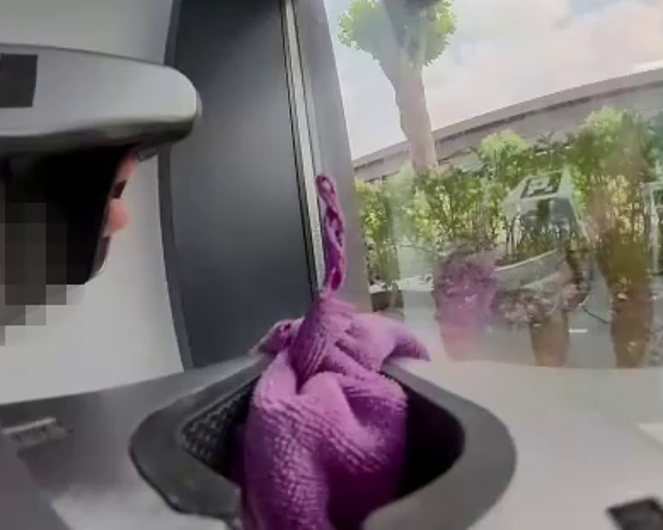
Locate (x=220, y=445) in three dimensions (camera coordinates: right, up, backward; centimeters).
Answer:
(-3.5, -6.0, -7.4)

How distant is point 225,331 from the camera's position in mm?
187

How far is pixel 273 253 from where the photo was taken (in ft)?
0.692

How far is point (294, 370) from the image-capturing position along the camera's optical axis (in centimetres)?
9.2

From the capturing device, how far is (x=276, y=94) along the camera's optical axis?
0.207 metres

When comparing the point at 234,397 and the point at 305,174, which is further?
the point at 305,174

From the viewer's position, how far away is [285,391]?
0.083 m

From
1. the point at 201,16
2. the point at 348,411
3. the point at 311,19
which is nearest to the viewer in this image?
the point at 348,411

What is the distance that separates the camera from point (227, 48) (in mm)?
173

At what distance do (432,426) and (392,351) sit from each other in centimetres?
3.5

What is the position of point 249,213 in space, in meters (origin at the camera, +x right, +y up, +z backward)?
(-0.066, 0.040, -0.198)

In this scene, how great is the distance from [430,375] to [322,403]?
36 mm

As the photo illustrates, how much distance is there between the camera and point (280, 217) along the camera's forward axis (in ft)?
0.702

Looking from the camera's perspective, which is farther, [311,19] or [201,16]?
[311,19]

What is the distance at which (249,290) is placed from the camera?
19.9cm

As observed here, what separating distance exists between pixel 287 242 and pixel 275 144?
8.9 cm

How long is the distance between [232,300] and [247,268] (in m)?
0.027

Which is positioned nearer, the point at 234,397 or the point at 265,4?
the point at 234,397

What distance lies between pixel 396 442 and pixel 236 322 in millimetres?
152

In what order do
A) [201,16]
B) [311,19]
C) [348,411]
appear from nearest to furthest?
[348,411], [201,16], [311,19]

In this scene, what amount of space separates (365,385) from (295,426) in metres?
0.025

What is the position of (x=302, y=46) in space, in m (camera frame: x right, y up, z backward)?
(-0.032, 0.233, -0.217)

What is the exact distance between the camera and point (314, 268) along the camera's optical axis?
0.235 meters
